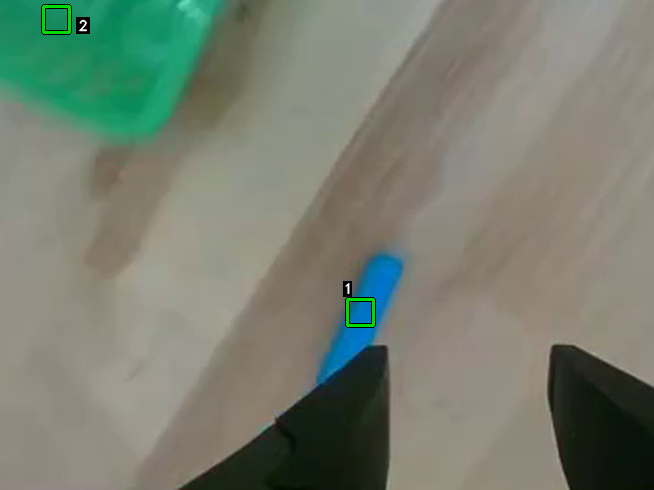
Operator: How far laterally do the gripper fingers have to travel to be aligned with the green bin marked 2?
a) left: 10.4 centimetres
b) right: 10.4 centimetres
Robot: a)
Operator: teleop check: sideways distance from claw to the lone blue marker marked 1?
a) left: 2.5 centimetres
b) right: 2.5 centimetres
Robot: a)
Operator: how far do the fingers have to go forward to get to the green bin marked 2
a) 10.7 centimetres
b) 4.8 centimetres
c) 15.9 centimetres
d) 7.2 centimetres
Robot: d)
